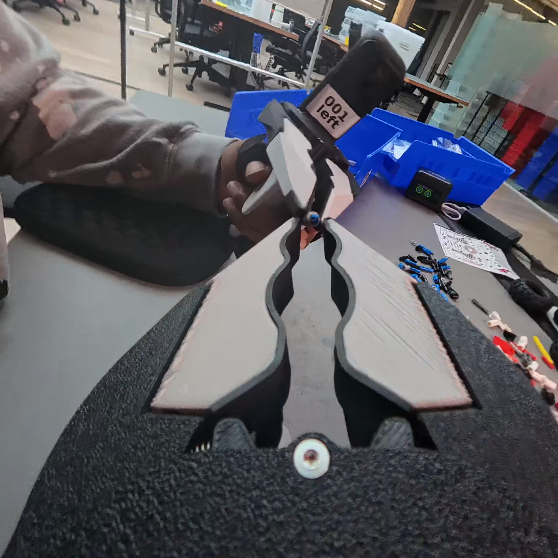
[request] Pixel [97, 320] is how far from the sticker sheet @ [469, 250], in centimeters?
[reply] Looks like 52.5 centimeters.
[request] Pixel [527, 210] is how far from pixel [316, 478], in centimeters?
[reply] Looks like 447.9 centimeters.
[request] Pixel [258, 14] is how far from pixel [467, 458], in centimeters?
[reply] Looks like 310.2 centimeters.
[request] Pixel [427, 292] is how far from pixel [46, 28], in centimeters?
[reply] Looks like 451.6 centimeters.
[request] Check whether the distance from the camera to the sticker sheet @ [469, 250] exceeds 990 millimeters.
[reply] nope
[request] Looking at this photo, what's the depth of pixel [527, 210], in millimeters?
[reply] Roughly 3345 millimeters.
